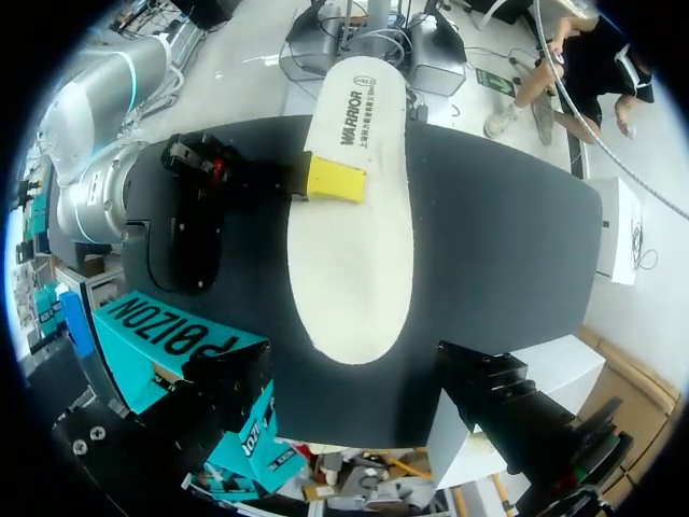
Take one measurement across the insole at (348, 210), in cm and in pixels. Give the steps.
Real size ≈ 7.9 cm
Opposite edges: (290, 210), (410, 210)
Size in the image = 410 - 290 = 120 px
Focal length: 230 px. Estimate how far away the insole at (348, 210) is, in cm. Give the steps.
Distance from the camera = focal length * real size / size in the image = 230 * 7.9 / 120 = 15.1 cm
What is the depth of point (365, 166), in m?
0.141
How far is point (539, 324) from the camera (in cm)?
34.4
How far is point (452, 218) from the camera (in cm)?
31.5
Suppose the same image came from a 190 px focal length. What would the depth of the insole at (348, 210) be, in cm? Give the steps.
Distance from the camera = focal length * real size / size in the image = 190 * 7.9 / 120 = 12.5 cm
